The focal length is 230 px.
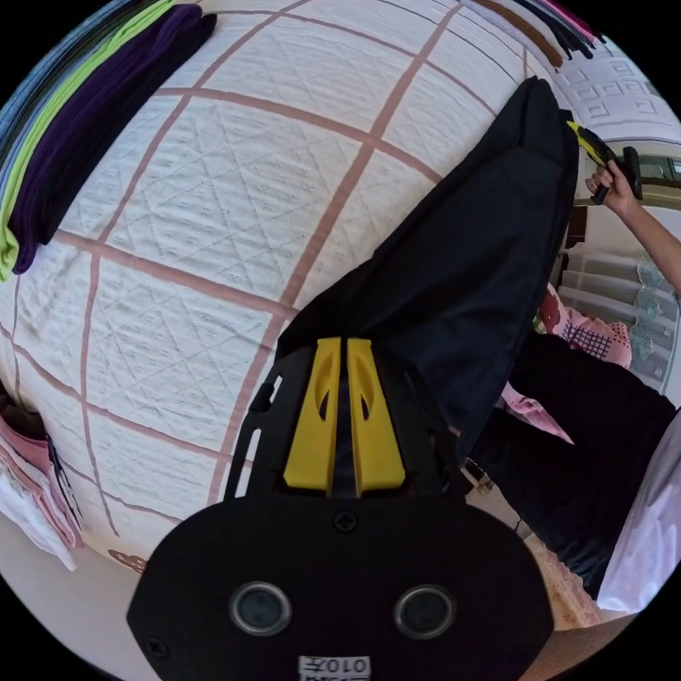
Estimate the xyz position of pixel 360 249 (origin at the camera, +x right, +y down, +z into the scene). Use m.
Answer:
(0.018, -0.081, 0.194)

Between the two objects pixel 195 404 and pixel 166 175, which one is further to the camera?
pixel 195 404

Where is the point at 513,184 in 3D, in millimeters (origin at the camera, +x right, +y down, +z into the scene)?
(211, -190, 193)

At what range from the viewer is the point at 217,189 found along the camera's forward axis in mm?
151

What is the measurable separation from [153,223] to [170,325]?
0.09 metres

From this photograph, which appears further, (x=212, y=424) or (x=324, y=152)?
(x=212, y=424)

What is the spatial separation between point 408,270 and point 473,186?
0.13m

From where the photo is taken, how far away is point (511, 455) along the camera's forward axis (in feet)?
1.01

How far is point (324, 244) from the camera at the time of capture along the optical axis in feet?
0.61

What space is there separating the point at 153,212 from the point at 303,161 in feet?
0.45

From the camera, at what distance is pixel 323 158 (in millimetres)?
163

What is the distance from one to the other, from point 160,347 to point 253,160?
185 millimetres

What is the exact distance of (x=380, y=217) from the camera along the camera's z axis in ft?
0.62

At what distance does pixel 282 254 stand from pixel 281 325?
61 mm

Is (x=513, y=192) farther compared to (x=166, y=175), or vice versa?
(x=513, y=192)

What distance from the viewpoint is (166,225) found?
0.15 metres

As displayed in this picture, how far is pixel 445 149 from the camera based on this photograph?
0.18 metres

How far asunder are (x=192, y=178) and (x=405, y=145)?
199 mm

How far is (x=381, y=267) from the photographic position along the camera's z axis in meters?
0.20

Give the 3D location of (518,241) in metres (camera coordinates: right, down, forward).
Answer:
(0.222, -0.124, 0.221)

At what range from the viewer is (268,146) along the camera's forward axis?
5.90 inches
